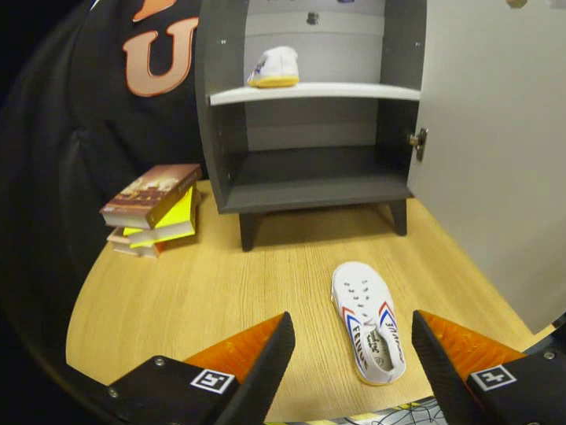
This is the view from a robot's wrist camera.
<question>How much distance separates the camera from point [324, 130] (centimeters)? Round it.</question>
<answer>~64 cm</answer>
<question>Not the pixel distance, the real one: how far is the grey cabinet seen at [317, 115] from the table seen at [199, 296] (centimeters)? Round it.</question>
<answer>~54 cm</answer>
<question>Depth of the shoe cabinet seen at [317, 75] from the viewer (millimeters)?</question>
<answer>~553 mm</answer>
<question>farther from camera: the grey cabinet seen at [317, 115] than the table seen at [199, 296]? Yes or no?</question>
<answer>yes</answer>
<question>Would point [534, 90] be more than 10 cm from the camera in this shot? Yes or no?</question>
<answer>yes</answer>
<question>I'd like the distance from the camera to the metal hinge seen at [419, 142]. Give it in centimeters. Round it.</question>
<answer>~38 cm</answer>
